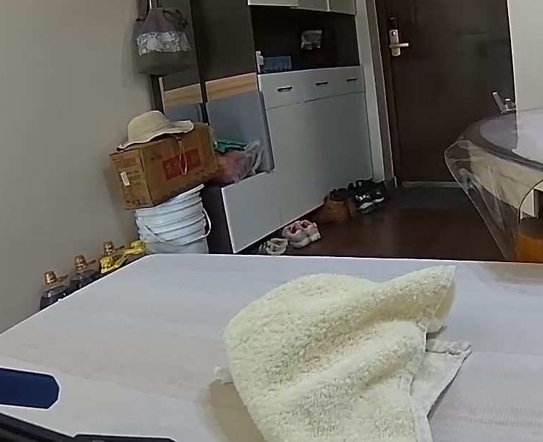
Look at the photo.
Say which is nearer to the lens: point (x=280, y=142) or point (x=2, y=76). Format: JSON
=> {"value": "point (x=2, y=76)"}
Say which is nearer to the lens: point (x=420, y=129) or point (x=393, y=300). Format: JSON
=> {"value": "point (x=393, y=300)"}
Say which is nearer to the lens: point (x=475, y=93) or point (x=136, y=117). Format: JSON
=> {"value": "point (x=136, y=117)"}
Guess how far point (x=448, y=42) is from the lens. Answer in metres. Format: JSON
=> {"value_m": 3.29}
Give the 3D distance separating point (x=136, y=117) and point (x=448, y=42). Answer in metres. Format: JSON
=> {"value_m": 2.11}
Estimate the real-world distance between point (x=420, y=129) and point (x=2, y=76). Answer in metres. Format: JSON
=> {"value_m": 2.64}
